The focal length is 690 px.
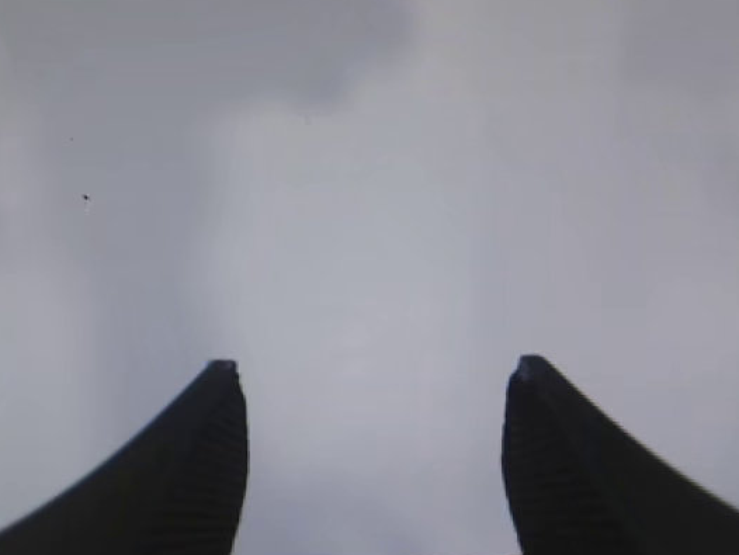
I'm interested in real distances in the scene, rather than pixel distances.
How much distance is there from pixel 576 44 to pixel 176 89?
0.175 m

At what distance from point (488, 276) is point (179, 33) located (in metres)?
0.172

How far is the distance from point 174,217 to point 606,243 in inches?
7.71

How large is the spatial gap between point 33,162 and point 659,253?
11.08 inches

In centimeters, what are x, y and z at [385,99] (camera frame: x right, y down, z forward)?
(0.7, -7.8, 29.7)

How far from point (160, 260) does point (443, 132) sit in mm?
137

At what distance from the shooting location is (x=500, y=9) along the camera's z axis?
29.3 cm

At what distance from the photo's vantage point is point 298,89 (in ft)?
0.964

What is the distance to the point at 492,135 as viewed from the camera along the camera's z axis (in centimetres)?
30.4

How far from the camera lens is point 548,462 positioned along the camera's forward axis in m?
0.096

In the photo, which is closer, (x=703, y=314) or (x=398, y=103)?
(x=398, y=103)

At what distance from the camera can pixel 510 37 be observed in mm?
295

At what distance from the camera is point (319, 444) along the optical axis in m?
0.328

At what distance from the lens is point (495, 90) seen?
300mm

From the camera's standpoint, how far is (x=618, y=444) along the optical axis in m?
0.089

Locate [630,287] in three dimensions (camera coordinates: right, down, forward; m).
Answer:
(0.122, 0.004, 0.324)

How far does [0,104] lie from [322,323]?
0.164 meters

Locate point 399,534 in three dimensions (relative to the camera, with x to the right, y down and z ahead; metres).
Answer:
(0.015, 0.123, 0.341)

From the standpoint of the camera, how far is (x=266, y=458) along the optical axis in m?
0.328

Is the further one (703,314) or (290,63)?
(703,314)
